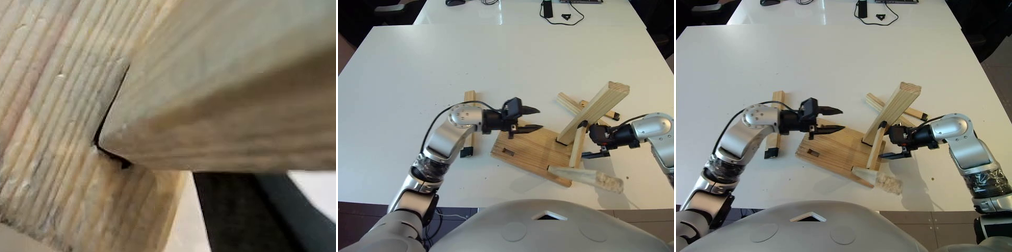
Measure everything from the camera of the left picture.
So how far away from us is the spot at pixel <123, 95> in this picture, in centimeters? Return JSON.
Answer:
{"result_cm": 9.8}
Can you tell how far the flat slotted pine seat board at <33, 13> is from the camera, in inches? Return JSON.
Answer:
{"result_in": 4.2}
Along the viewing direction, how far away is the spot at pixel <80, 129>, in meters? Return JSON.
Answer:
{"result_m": 0.105}
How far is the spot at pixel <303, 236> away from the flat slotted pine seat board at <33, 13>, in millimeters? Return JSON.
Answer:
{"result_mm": 104}
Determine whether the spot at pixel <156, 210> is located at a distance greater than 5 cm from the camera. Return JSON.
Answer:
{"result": true}
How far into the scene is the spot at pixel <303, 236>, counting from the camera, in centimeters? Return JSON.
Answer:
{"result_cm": 6.2}
